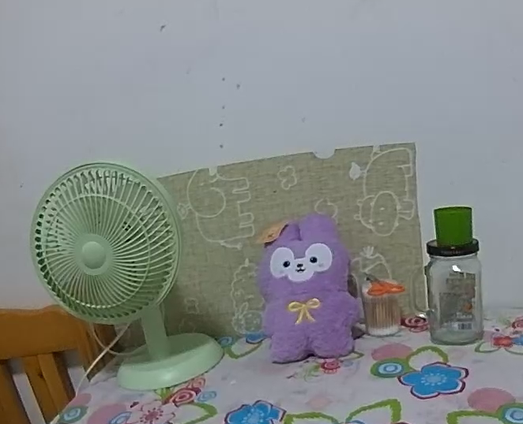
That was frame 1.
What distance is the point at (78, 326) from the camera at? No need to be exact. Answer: 833 mm
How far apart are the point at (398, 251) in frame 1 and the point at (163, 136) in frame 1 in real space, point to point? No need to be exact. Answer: 432 mm
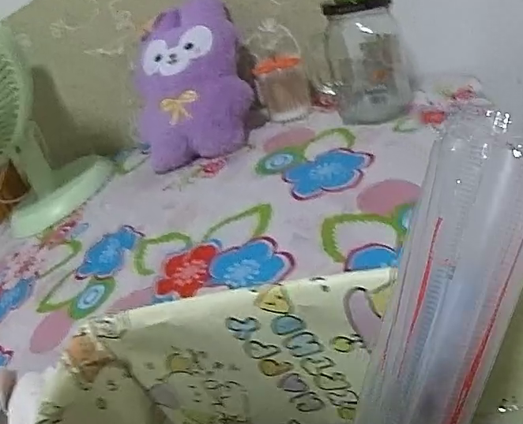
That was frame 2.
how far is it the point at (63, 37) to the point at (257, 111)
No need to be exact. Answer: 326 mm
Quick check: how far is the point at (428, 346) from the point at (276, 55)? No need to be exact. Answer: 602 mm
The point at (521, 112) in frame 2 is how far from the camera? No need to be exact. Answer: 609 mm
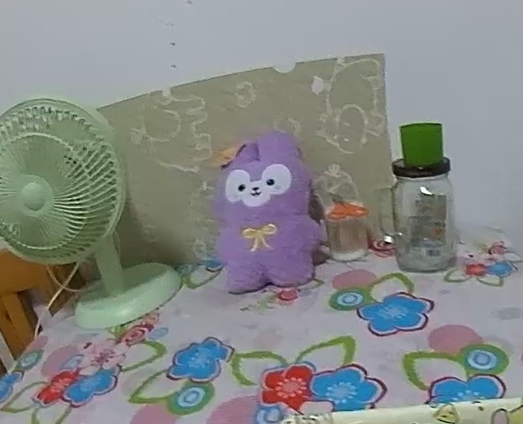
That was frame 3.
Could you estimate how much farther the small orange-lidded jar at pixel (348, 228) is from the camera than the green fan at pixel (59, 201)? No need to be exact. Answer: 100 mm
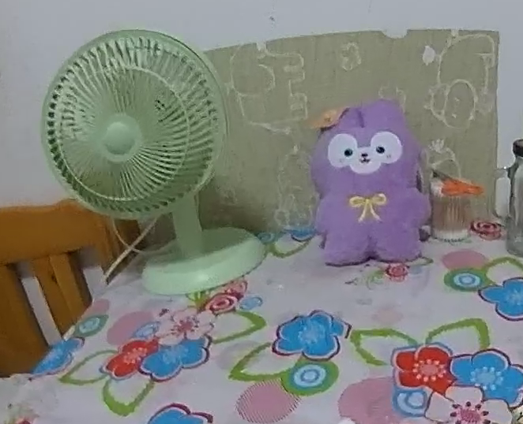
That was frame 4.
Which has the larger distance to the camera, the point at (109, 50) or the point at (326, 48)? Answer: the point at (326, 48)
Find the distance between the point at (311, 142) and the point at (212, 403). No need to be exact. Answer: 416 mm
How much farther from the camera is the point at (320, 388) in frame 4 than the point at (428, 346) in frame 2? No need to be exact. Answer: 295 mm
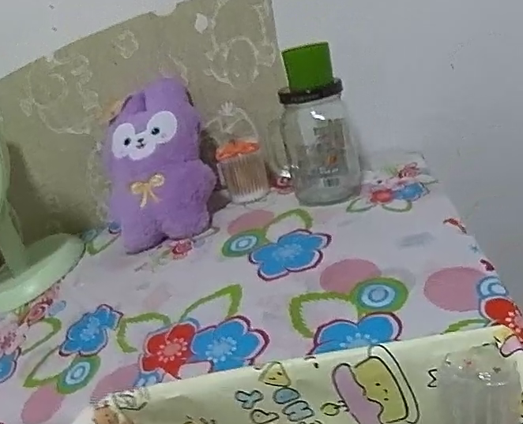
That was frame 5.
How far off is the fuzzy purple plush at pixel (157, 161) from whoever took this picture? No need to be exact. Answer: 590 mm
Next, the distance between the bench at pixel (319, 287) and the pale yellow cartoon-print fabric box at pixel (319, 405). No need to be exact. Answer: 221 mm
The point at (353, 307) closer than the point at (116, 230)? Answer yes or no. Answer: yes
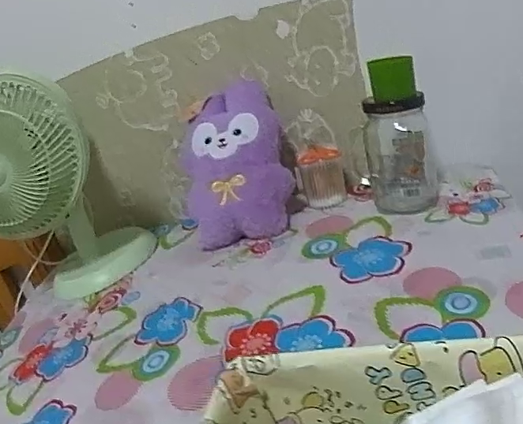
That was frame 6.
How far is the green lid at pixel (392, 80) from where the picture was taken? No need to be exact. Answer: 517 mm
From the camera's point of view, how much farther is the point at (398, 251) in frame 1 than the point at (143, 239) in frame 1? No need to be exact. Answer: 151 mm
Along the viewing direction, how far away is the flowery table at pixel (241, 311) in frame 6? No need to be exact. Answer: 468 mm
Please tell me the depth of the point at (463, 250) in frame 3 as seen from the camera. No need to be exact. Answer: 634 mm
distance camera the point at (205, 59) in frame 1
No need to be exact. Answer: 777 mm
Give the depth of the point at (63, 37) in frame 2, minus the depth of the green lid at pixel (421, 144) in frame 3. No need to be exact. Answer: 97 mm
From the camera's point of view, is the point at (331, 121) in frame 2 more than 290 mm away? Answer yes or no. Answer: yes
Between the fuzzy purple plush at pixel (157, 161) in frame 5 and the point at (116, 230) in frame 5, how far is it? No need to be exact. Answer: 164 mm
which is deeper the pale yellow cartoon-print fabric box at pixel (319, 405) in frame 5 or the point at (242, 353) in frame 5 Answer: the point at (242, 353) in frame 5
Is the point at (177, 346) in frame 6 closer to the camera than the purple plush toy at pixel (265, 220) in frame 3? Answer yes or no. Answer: yes
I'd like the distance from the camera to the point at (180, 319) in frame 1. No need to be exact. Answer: 838 mm
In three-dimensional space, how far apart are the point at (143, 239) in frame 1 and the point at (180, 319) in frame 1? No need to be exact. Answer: 284 mm
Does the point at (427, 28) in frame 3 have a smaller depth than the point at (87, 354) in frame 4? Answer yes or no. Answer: no
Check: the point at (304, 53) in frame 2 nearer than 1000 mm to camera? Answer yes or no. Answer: yes
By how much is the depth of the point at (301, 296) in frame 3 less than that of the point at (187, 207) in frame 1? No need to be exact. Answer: 215 mm
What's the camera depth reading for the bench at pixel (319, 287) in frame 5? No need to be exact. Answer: 419 mm
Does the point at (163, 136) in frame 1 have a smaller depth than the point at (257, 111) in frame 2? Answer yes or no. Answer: no
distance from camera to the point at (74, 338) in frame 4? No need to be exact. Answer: 550 mm
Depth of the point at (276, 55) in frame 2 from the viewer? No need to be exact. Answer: 634 mm
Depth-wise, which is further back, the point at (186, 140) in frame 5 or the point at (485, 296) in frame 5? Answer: the point at (186, 140) in frame 5
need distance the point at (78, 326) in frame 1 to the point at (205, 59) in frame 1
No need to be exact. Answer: 500 mm
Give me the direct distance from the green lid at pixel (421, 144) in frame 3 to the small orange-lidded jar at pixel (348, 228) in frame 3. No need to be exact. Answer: 162 mm
